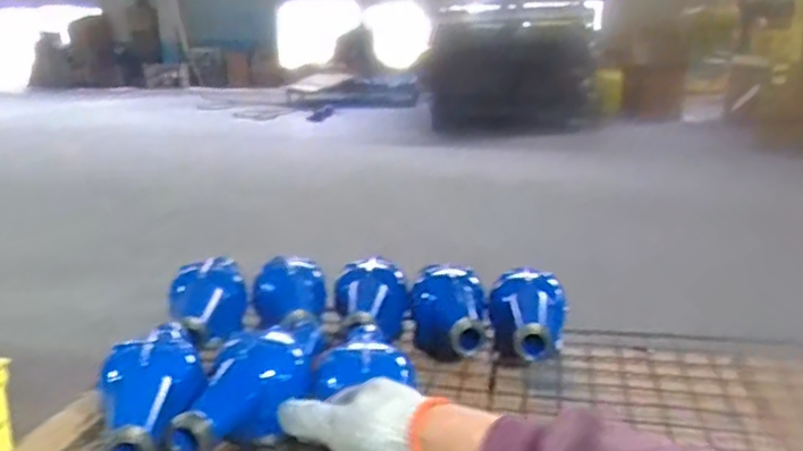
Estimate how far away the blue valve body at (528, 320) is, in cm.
84.3
